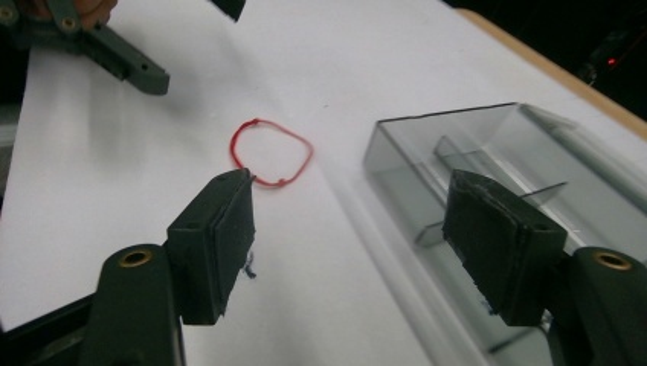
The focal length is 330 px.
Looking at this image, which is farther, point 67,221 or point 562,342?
point 67,221

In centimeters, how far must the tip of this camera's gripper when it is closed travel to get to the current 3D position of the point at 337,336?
7.3

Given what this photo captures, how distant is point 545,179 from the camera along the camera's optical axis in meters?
0.227

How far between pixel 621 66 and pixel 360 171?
1.950 meters

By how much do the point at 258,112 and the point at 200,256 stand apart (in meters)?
0.193

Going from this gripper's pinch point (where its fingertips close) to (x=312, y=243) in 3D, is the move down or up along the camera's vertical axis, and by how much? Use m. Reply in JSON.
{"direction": "down", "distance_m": 0.026}

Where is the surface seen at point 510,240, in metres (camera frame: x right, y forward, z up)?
(0.041, 0.072, -0.013)

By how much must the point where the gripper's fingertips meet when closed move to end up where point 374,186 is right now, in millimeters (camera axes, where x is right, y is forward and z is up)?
(25, 103, 4)

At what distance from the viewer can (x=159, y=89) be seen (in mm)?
176

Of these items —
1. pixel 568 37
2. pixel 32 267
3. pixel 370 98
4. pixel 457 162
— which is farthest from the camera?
pixel 568 37

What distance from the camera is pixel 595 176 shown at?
199mm

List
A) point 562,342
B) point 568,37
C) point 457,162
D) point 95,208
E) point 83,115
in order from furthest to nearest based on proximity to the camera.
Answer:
point 568,37 → point 457,162 → point 83,115 → point 95,208 → point 562,342

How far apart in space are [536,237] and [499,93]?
12.54 inches

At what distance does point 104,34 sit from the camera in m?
0.161

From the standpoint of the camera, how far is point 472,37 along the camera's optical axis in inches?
16.77

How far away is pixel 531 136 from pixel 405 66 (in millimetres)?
152

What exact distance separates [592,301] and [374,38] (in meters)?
0.361

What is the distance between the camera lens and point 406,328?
0.516ft

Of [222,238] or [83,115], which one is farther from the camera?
[83,115]

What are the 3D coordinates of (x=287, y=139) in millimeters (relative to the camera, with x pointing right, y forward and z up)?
(-25, 232, 30)

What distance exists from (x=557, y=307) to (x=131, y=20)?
1.207ft

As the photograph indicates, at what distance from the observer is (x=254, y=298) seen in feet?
0.506

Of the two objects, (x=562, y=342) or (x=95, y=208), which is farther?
(x=95, y=208)

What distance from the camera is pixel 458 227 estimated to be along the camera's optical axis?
9.3cm

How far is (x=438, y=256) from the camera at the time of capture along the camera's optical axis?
0.608ft

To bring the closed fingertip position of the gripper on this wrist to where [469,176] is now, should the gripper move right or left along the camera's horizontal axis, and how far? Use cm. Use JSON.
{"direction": "right", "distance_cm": 3.3}

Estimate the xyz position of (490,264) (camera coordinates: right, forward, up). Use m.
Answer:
(0.040, 0.079, -0.020)
